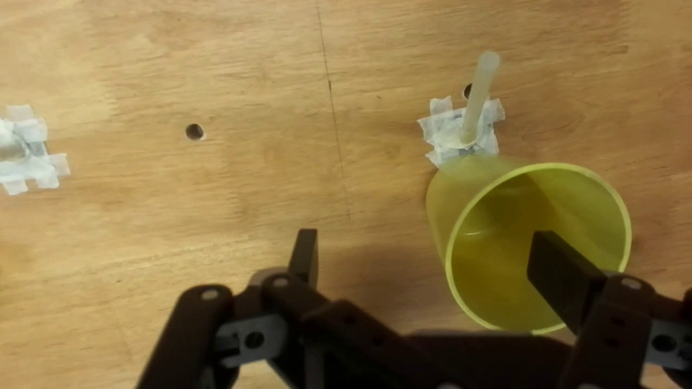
I'd like the distance from the camera to the pale stick at <479, 98>. Answer in a sentence.
=> From the look of it, the pale stick at <479, 98> is 160 millimeters from the camera.
Camera-to-surface at <115, 49> range? Answer in a sentence.
=> The surface at <115, 49> has a depth from the camera of 208 millimeters.
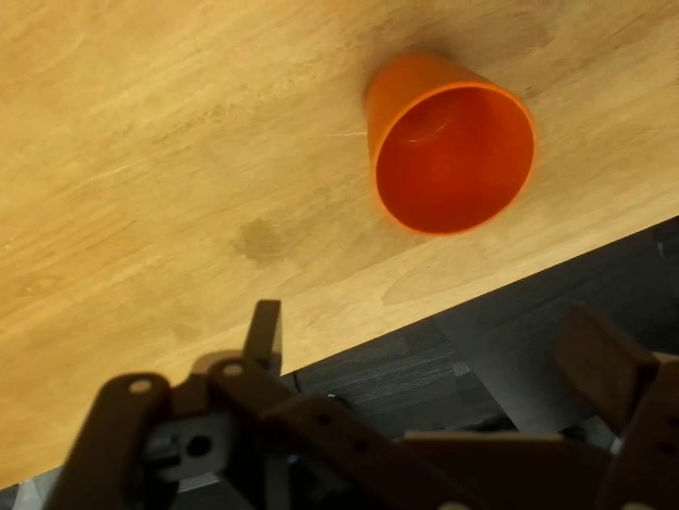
I'd like the distance from the camera to the surface at <35, 366>. Answer in a sentence.
=> From the look of it, the surface at <35, 366> is 395 millimeters from the camera.
Camera-to-orange cup at <453, 156> range? Answer in a sentence.
=> The orange cup at <453, 156> has a depth from the camera of 292 millimeters.
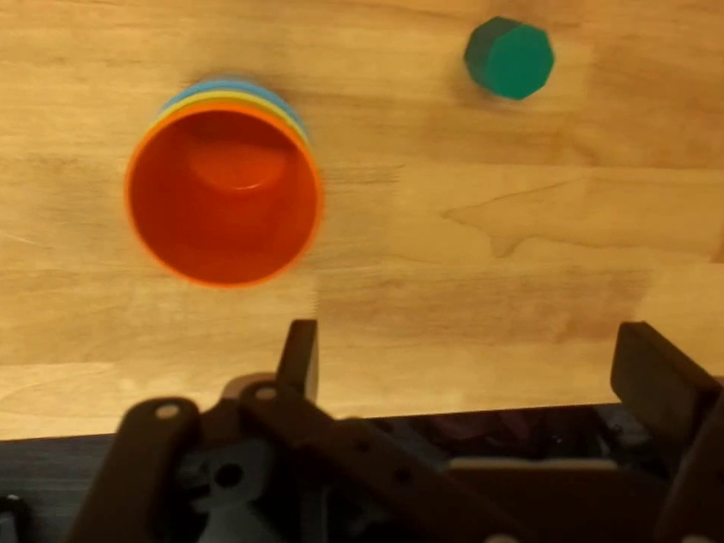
I'd like the distance from the camera to the orange cup at <225, 226>. Answer in a sentence.
=> From the look of it, the orange cup at <225, 226> is 295 millimeters from the camera.
Camera-to-surface at <711, 415> range? Answer in a sentence.
=> The surface at <711, 415> has a depth from the camera of 103 millimeters.
